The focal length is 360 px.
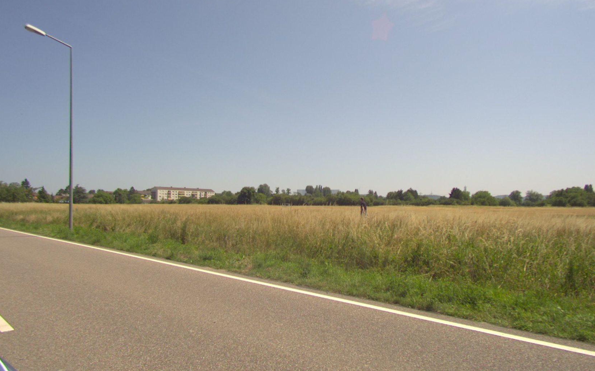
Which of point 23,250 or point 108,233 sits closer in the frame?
point 23,250

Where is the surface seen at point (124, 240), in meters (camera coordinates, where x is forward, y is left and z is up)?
(11.87, 5.75, -1.79)

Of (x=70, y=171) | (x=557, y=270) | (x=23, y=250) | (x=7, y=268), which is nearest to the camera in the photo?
(x=557, y=270)

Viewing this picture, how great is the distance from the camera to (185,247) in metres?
10.6

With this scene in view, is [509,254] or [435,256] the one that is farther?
[435,256]

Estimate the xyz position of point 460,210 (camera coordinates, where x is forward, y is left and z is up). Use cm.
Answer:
(1051, -473, -70)

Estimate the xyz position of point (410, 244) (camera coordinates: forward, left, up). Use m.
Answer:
(7.18, -2.26, -1.15)

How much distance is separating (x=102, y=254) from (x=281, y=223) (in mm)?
5386

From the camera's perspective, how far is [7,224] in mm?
23356

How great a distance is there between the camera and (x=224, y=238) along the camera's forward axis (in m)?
10.6

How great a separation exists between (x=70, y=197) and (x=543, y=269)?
17.4 m

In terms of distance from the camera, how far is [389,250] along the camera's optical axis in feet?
23.1

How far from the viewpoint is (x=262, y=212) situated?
572 inches

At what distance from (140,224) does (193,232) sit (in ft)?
16.2

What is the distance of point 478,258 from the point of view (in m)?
6.22

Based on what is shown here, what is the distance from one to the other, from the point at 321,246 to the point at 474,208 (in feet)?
14.6

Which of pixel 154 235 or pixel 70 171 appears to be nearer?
pixel 154 235

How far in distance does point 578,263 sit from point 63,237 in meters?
16.7

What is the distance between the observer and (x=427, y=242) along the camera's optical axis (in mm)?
7876

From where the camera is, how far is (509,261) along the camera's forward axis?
6.00 metres

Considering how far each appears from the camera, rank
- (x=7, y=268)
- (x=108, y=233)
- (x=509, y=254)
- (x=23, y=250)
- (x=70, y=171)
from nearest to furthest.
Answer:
(x=509, y=254) → (x=7, y=268) → (x=23, y=250) → (x=108, y=233) → (x=70, y=171)

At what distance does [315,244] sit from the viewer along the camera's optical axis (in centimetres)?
825

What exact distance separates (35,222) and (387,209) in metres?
21.9
